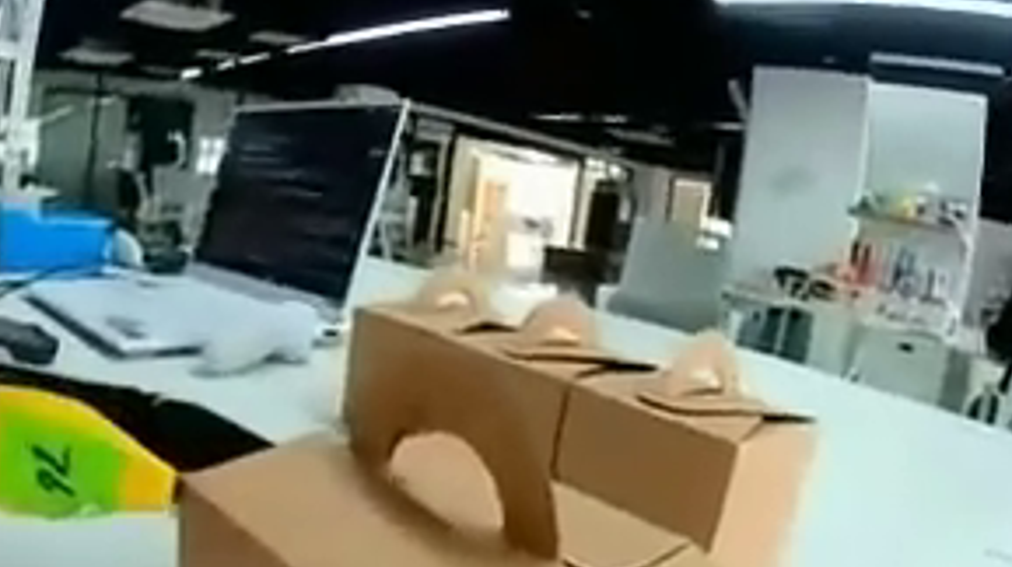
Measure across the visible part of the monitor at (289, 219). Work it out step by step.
Real size ≈ 23.0 cm
Edges: (269, 288), (324, 103)
Size in the image = sqrt((324 - 269)^2 + (288 - 103)^2) = 193 px
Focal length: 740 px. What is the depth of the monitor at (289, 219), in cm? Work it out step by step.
Depth = focal length * real size / size in the image = 740 * 23.0 / 193 = 88.2 cm
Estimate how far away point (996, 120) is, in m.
3.819
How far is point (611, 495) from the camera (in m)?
0.332
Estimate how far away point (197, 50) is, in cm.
538.1
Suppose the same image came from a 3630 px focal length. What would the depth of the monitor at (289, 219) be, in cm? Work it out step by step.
Depth = focal length * real size / size in the image = 3630 * 23.0 / 193 = 432.6 cm
